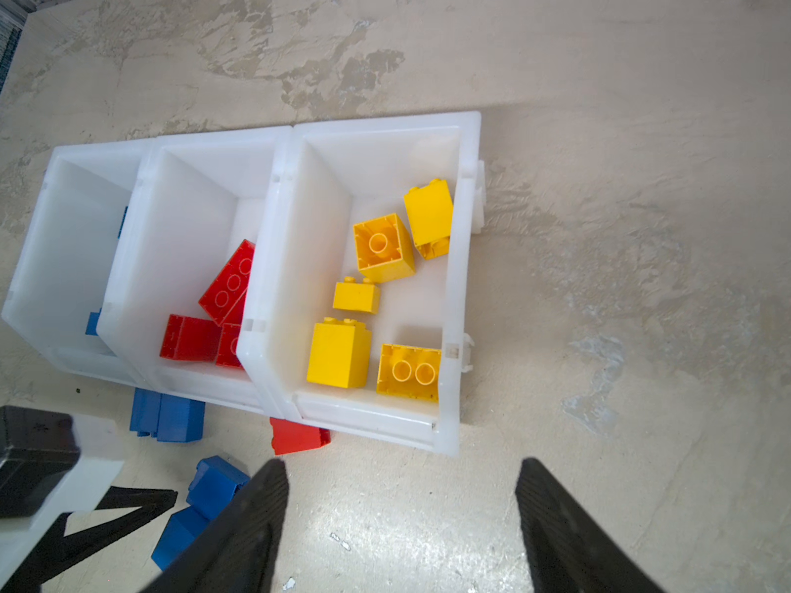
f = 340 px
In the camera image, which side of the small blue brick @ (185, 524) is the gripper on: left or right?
right

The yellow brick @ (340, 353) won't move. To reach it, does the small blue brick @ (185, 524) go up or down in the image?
up

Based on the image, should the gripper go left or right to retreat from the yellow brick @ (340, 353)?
right

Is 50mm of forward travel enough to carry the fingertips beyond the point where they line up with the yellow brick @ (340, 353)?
no

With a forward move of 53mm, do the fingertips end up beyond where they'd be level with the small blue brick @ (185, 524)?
no

